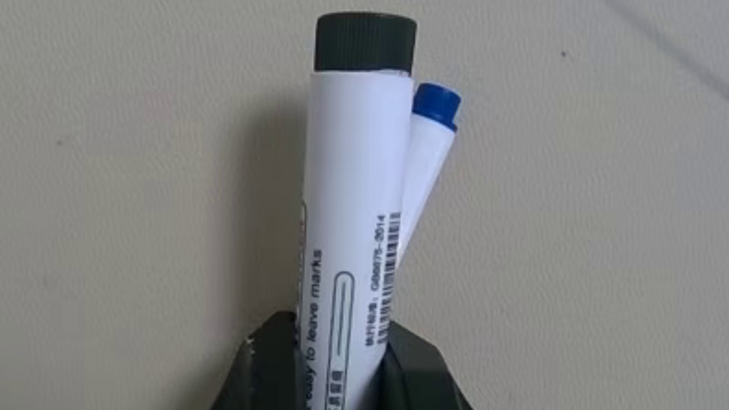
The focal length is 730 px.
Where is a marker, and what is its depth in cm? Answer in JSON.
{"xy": [362, 87], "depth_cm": 9.3}
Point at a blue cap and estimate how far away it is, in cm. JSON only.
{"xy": [436, 104], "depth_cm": 11.4}
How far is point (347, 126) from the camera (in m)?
0.095
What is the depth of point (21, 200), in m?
0.120
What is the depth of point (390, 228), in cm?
10.0
